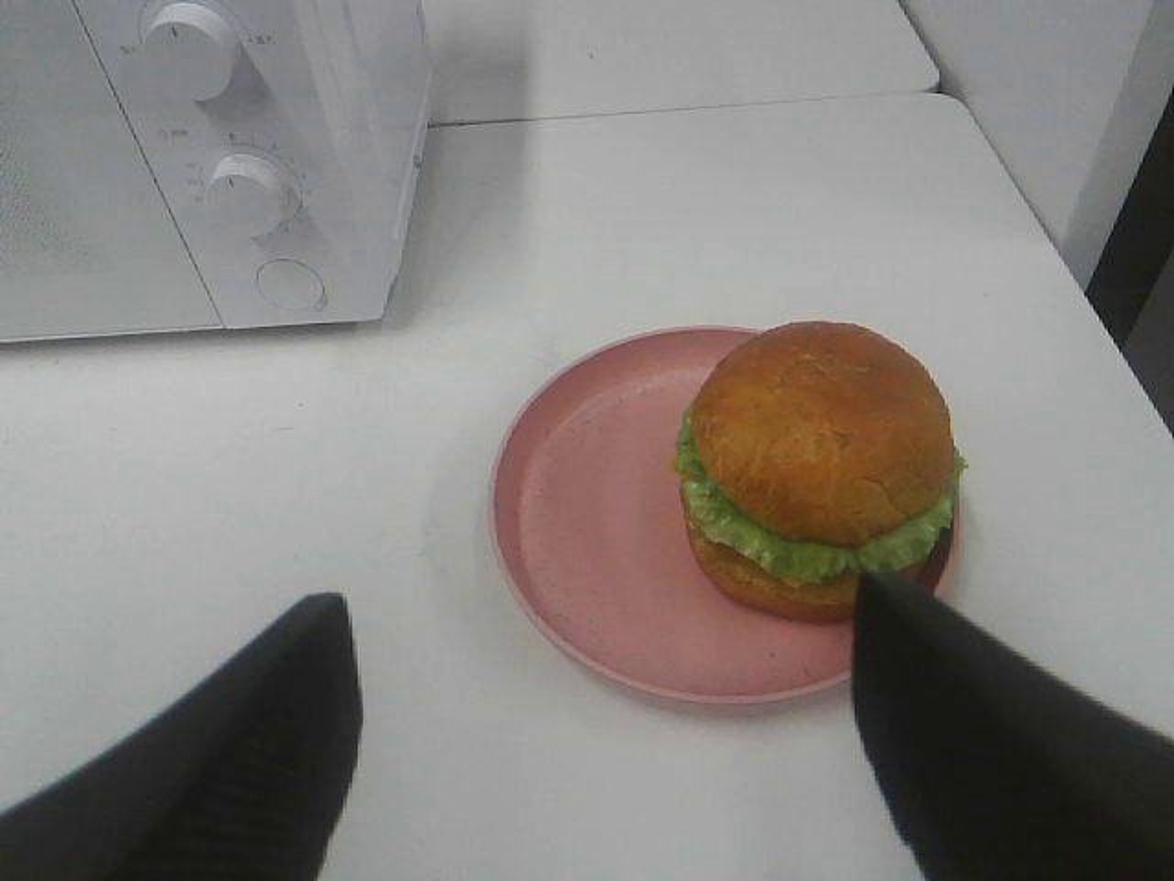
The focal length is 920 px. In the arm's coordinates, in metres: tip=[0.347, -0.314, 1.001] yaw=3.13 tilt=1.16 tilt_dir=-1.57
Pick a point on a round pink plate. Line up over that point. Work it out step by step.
Round pink plate: at (587, 535)
Going straight down, the gripper lands: below the image
Offset right in the image ≈ 0.005 m
Offset up in the image ≈ 0.196 m
Image right, in the arm's axes = (cos(yaw), sin(yaw)) = (cos(3.13), sin(3.13)) = (-1.000, 0.012)
Image up, in the arm's axes = (-sin(yaw), cos(yaw)) = (-0.012, -1.000)
Move = offset right × image right + offset up × image up = 0.005 × (-1.000, 0.012) + 0.196 × (-0.012, -1.000) = (-0.007, -0.196) m
New position = tip + move = (0.347, -0.314) + (-0.007, -0.196) = (0.340, -0.510) m
Length of the move = √((-0.007)² + (-0.196)²) = 0.196 m
Lined up before moving (within 0.02 m)? 0.196 ≥ 0.02, so no
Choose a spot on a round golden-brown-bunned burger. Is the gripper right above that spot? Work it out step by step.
Round golden-brown-bunned burger: at (820, 470)
Going straight down, the gripper lands: below the image
Offset right in the image ≈ 0.088 m
Offset up in the image ≈ 0.160 m
Image right, in the arm's axes = (cos(yaw), sin(yaw)) = (cos(3.13), sin(3.13)) = (-1.000, 0.012)
Image up, in the arm's axes = (-sin(yaw), cos(yaw)) = (-0.012, -1.000)
Move = offset right × image right + offset up × image up = 0.088 × (-1.000, 0.012) + 0.160 × (-0.012, -1.000) = (-0.090, -0.159) m
New position = tip + move = (0.347, -0.314) + (-0.090, -0.159) = (0.257, -0.473) m
Length of the move = √((-0.090)² + (-0.159)²) = 0.183 m
Lined up (within 0.02 m)? 0.183 ≥ 0.02, so no
